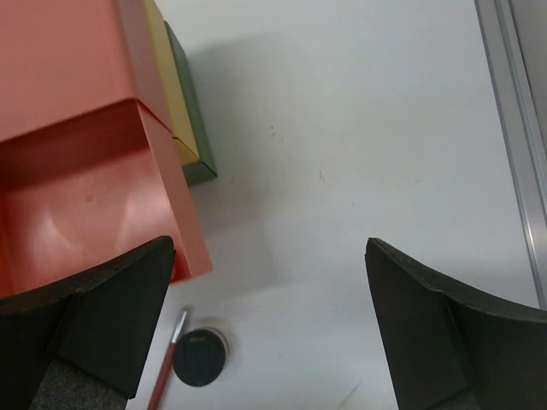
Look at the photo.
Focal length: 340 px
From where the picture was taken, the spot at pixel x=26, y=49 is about 254 millimetres away.
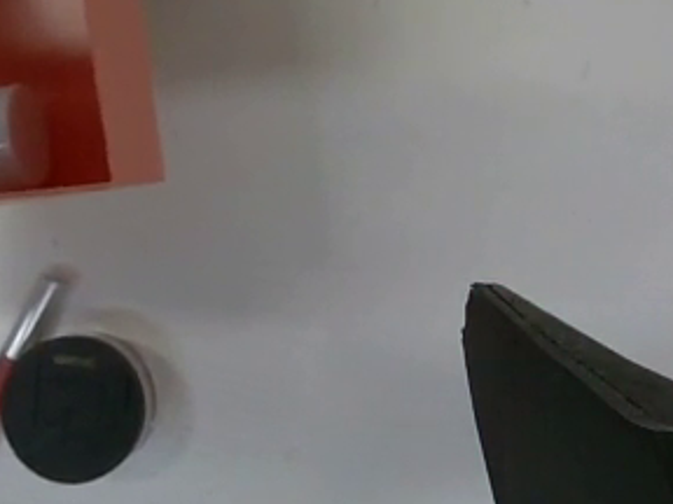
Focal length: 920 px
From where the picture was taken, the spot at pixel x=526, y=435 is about 122 millimetres away.
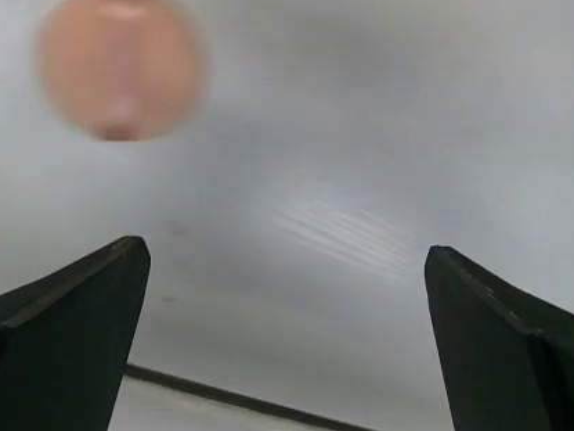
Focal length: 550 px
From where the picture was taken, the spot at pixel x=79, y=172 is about 222 millimetres away.
